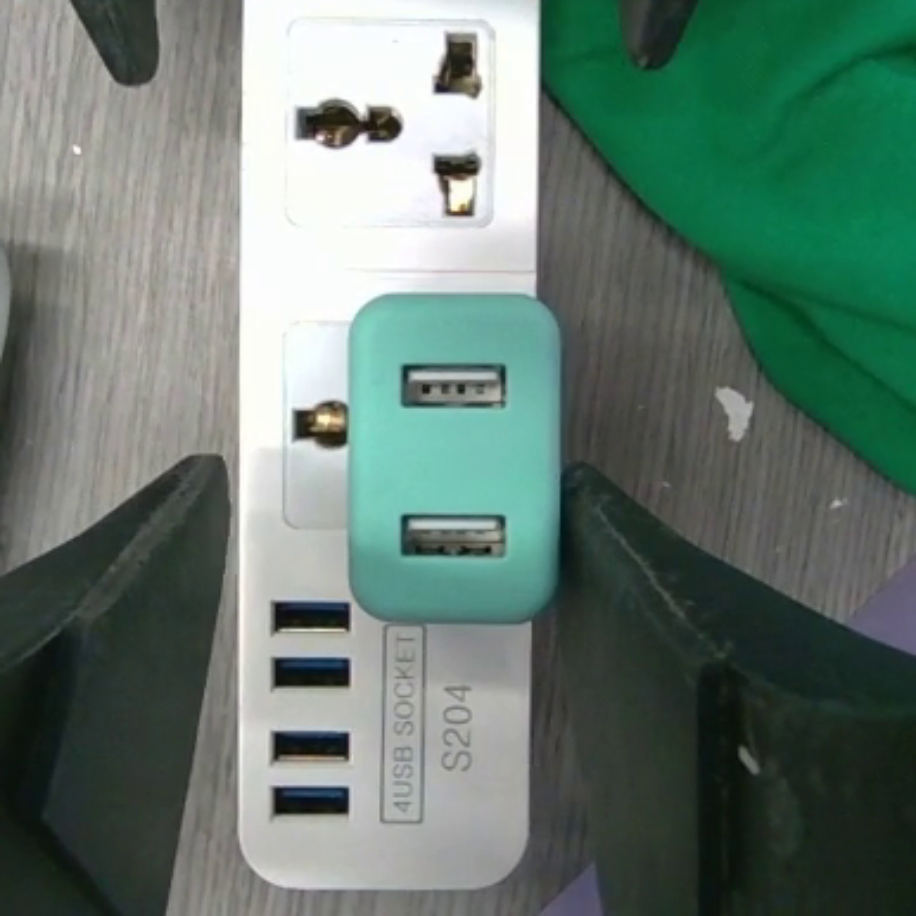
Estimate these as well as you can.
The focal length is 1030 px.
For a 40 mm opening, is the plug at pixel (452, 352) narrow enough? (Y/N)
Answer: Y
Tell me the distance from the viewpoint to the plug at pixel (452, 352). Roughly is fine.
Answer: 121 mm
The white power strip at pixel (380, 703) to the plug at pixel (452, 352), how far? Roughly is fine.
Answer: 74 mm
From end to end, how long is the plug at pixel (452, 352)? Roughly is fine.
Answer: 39 mm
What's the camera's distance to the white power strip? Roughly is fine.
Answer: 168 mm
